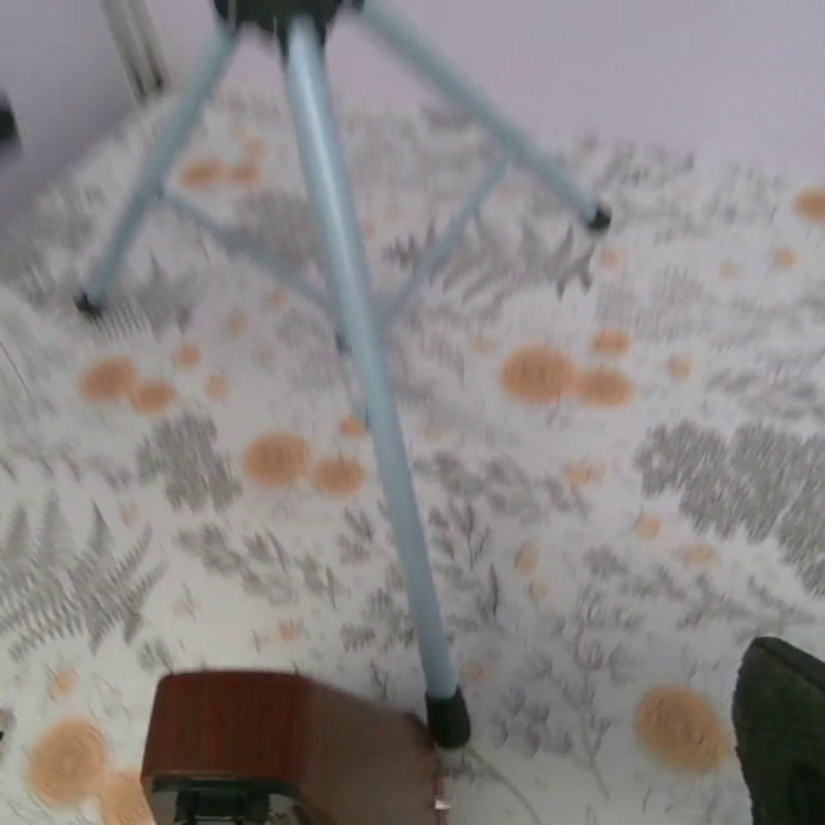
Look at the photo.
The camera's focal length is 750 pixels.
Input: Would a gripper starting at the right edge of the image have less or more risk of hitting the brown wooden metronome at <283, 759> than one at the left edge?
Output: Less
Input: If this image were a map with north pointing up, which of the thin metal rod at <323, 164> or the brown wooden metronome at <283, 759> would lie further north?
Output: The thin metal rod
